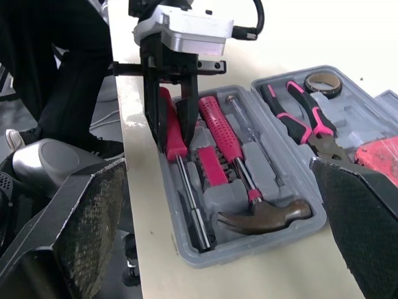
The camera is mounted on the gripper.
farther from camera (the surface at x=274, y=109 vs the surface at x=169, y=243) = The surface at x=274, y=109
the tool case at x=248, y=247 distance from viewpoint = 20.0 cm
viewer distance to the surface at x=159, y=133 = 25.5 cm
